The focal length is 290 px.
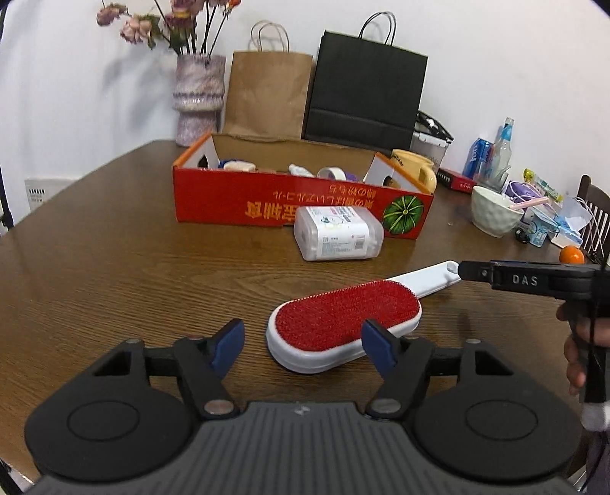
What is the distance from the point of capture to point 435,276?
267mm

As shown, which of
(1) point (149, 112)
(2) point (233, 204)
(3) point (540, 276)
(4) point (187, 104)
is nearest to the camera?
(3) point (540, 276)

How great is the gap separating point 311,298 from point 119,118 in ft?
2.85

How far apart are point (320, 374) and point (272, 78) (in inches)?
25.50

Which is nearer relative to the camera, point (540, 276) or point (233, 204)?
point (540, 276)

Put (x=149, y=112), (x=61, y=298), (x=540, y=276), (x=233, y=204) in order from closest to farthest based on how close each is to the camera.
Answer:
(x=540, y=276) → (x=61, y=298) → (x=233, y=204) → (x=149, y=112)

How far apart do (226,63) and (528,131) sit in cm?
94.2

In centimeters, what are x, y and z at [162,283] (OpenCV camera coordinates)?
(-12.6, 2.6, 22.9)

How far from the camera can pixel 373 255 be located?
0.982ft

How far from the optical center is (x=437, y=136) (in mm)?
606

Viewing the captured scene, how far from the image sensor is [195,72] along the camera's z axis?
516 millimetres

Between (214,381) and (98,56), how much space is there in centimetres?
101.6

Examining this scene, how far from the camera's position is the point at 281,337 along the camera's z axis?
17.1 cm

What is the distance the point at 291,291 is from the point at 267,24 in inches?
27.32

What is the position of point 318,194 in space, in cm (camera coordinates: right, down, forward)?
(1.6, -6.8, 31.8)

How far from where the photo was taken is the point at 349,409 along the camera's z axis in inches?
2.32

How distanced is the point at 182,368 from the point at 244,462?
0.04 metres

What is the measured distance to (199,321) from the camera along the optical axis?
20.3 cm

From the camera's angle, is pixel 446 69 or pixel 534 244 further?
pixel 446 69

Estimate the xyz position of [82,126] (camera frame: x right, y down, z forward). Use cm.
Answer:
(-74.6, -42.9, 66.9)

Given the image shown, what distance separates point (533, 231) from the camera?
47.3 cm

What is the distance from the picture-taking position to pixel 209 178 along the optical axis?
29.1cm

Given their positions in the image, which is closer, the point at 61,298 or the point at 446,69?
the point at 61,298
